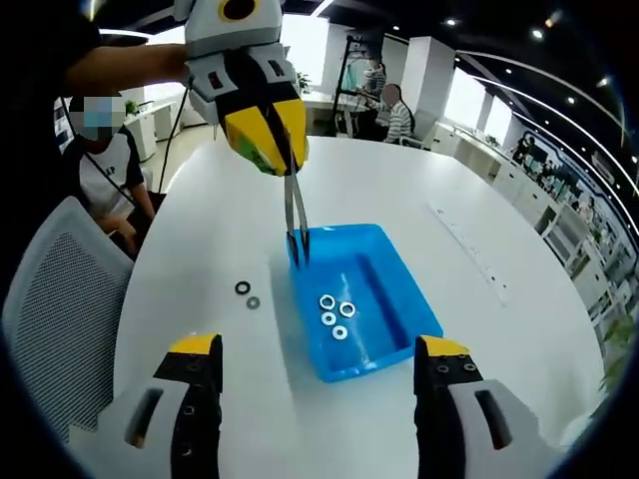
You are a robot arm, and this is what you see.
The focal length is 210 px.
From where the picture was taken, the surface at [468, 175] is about 0.738 m away.
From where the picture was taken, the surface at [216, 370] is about 0.104 m away.
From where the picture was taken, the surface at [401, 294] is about 0.222 m away.
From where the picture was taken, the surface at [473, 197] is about 0.555 m away.
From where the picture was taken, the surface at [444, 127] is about 2.473 m away.
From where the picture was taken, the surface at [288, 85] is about 0.114 m away.
